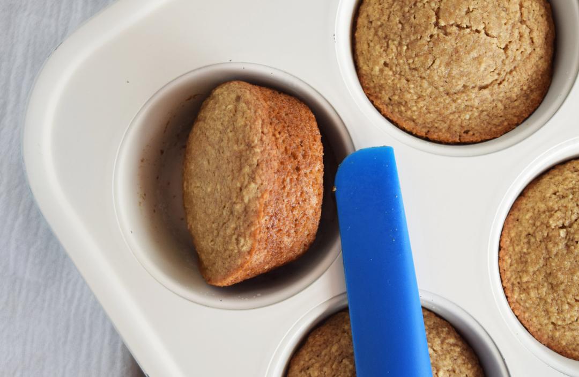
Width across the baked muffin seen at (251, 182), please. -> 53 mm
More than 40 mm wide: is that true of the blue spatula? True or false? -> false
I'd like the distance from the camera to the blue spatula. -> 185 mm
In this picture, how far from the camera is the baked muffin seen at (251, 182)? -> 179 mm
